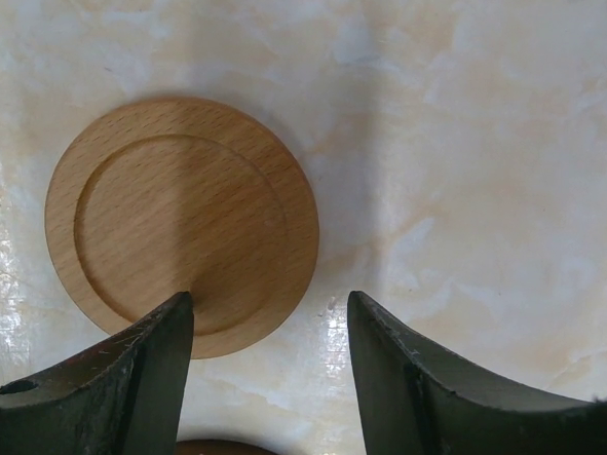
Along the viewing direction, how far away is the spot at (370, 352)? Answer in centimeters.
11.3 centimeters

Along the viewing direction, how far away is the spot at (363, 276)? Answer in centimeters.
15.9 centimeters

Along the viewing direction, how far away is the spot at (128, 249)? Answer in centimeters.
14.5 centimeters

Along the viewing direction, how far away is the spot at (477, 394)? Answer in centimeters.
6.9 centimeters

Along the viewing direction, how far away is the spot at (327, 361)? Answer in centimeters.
16.8 centimeters

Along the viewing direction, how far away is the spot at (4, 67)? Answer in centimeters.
13.1 centimeters

